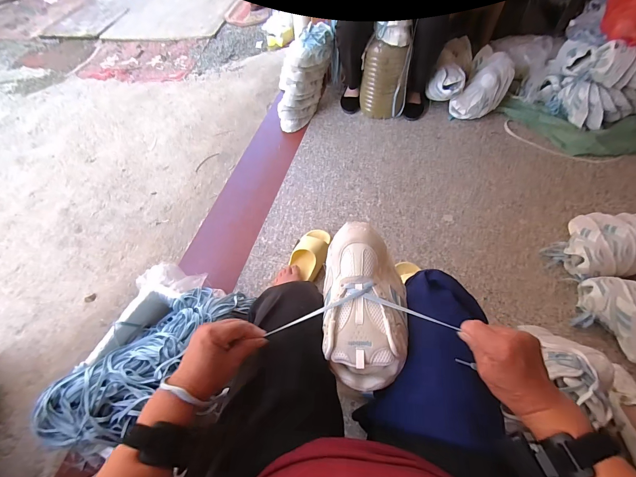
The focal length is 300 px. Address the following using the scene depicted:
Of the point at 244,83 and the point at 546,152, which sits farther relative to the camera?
the point at 244,83

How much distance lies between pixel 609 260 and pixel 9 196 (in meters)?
2.199

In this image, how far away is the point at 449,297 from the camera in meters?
0.465

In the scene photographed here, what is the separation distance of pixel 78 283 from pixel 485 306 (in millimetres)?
1326

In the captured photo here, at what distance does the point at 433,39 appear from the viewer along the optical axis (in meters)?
1.084

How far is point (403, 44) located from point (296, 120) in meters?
0.491

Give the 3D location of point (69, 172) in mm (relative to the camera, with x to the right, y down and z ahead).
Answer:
(-1103, -291, 1342)

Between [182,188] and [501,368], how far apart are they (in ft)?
3.947

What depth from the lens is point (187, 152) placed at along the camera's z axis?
1343 millimetres

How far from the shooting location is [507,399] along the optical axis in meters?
0.328

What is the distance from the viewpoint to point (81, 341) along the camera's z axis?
91.0 centimetres

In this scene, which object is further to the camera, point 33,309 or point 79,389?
point 33,309

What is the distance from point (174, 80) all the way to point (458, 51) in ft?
4.900

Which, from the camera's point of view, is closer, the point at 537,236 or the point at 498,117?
the point at 537,236

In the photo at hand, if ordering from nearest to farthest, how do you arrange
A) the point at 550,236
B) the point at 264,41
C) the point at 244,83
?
the point at 550,236, the point at 244,83, the point at 264,41

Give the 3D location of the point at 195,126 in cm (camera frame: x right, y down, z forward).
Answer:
(-57.6, -52.6, 142.6)

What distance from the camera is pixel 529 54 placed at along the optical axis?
1.323 m

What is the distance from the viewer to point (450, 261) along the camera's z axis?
0.961 meters

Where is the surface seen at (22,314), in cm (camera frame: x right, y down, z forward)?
(-98.8, 25.4, 100.5)

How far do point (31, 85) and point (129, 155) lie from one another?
100.6cm

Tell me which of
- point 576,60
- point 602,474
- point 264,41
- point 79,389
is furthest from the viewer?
point 264,41

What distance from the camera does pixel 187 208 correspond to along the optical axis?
1139mm

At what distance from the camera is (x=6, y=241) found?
3.864 ft
